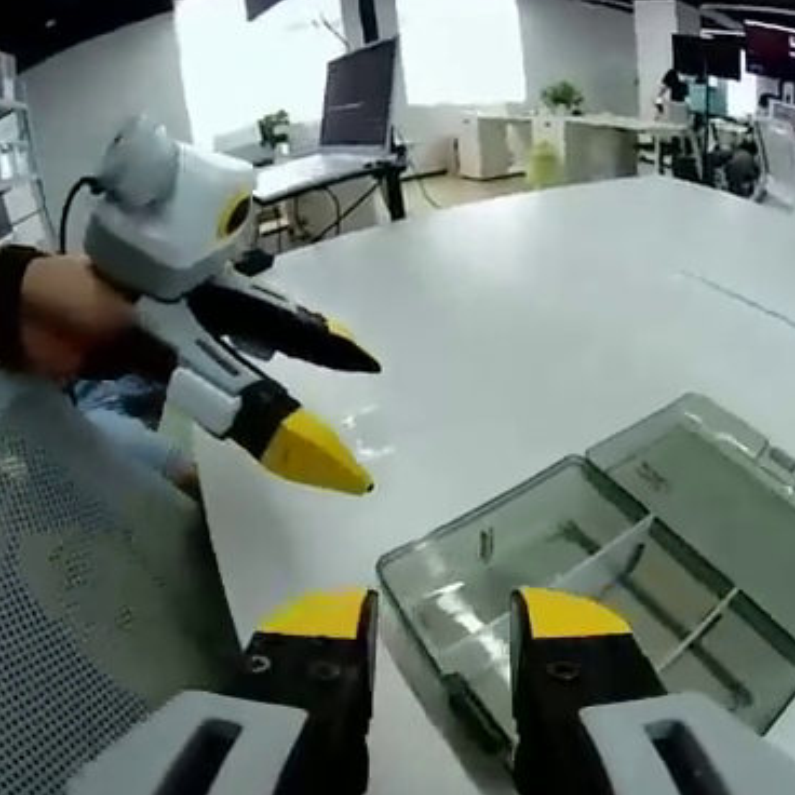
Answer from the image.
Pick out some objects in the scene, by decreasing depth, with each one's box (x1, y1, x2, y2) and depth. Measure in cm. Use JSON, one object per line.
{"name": "white desk", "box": [458, 112, 534, 179], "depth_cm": 426.7}
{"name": "green potted plant", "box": [540, 80, 583, 114], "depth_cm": 370.0}
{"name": "black computer monitor", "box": [672, 35, 741, 80], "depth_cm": 260.9}
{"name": "green potted plant", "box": [257, 110, 289, 153], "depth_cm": 241.2}
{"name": "laptop", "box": [255, 39, 398, 203], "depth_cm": 83.6}
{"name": "black computer monitor", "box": [320, 39, 398, 149], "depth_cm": 78.7}

